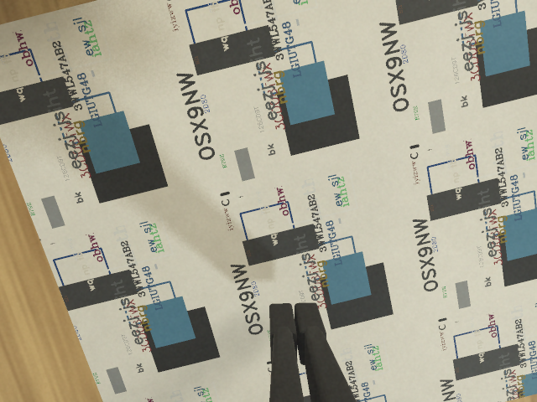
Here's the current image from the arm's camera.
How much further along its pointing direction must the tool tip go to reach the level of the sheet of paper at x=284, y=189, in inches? Still 0.6 in.
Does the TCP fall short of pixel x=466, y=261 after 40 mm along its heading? no
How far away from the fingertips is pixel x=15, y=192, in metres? Pixel x=15, y=192 is 0.120 m away.
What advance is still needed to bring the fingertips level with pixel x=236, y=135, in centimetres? Approx. 1.5 cm.
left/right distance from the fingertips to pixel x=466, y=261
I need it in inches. 3.0 in right.
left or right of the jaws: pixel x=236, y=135 Confirmed: left.
